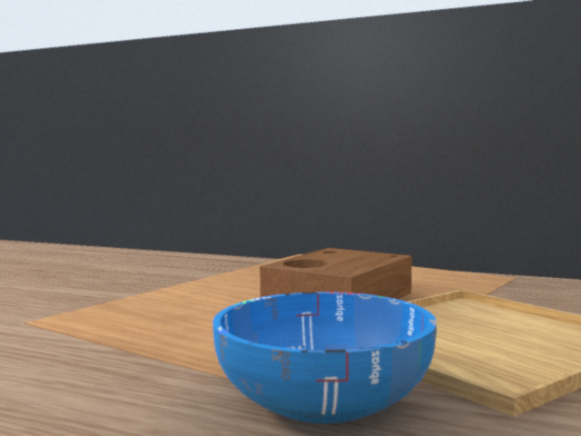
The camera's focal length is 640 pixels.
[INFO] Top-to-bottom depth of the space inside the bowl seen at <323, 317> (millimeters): 44
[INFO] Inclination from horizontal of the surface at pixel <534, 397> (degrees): 90
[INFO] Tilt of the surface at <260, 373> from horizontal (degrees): 80
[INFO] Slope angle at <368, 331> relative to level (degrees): 68
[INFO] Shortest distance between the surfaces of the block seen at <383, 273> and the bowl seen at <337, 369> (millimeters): 106
